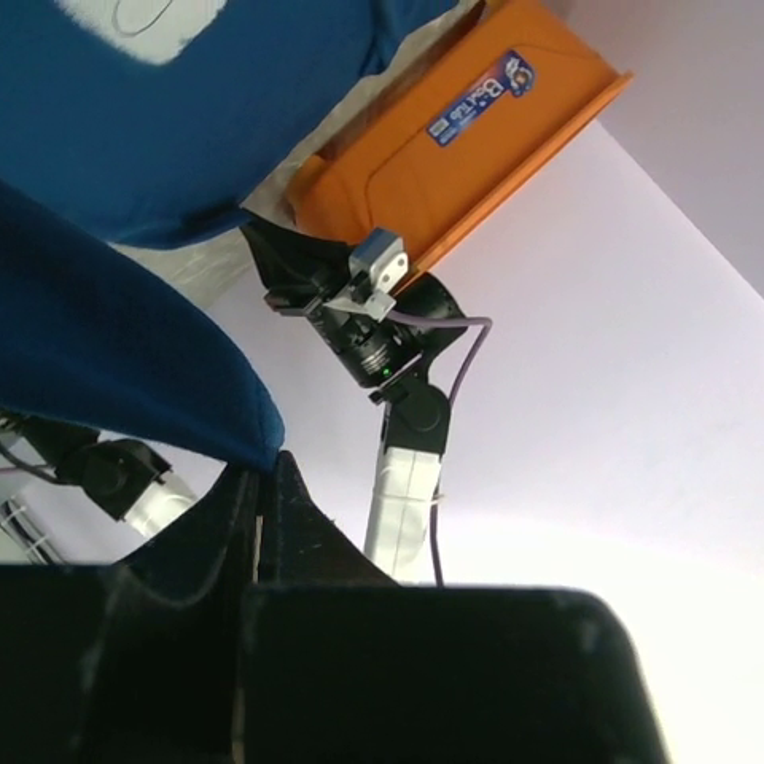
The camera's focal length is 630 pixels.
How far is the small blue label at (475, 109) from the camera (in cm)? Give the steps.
Real span ≈ 12.2 cm
Opposite edges: (438, 144), (526, 63)
Span in pixels = √((526 − 438)² + (144 − 63)²) = 120 px
Distance = focal length × real span / span in pixels = 630 × 12.2 / 120 = 64.0 cm
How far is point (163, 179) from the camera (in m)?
0.438
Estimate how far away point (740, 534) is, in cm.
86.9
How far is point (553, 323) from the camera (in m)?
0.879
